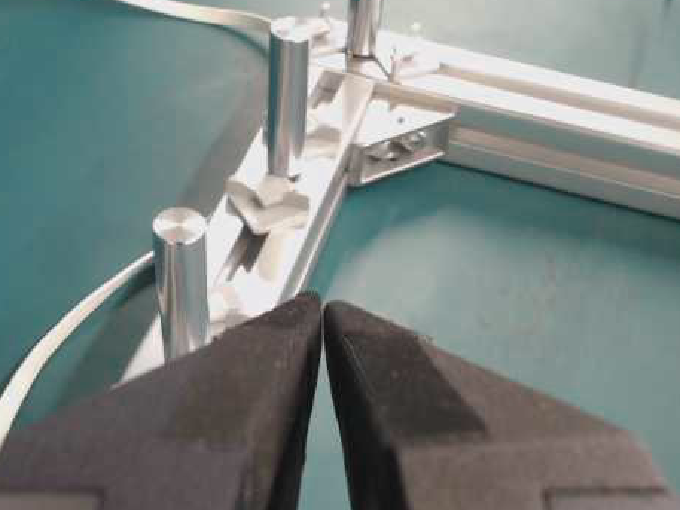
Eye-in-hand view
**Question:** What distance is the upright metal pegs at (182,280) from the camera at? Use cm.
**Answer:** About 20.5 cm.

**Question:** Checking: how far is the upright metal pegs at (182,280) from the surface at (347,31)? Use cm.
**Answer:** About 17.1 cm.

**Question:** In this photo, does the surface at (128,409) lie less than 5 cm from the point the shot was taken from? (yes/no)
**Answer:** No.

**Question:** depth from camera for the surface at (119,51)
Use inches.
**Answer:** About 15.1 in.

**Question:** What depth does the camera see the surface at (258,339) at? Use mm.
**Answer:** About 131 mm.

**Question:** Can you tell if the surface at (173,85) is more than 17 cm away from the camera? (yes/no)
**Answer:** Yes.

